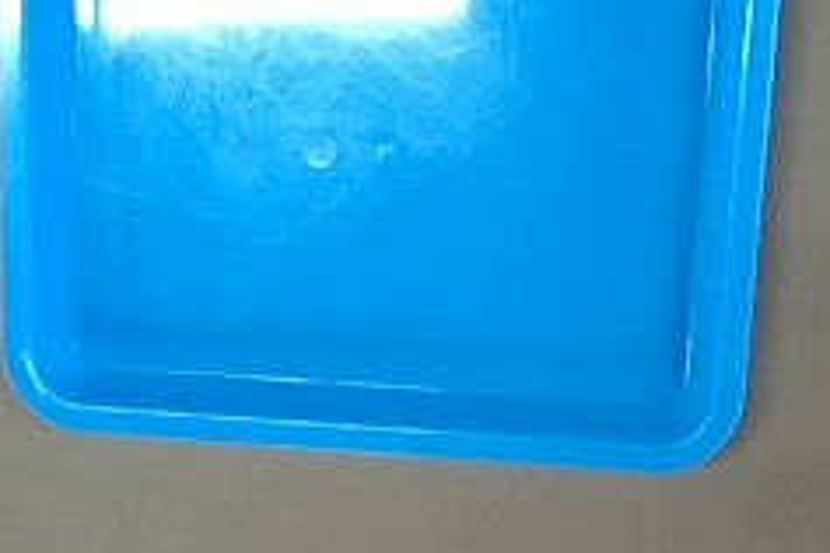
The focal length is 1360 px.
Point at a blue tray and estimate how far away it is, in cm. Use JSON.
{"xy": [379, 124], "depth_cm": 60.5}
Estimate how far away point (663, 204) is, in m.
0.607
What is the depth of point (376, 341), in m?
0.625
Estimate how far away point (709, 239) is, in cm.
59.9
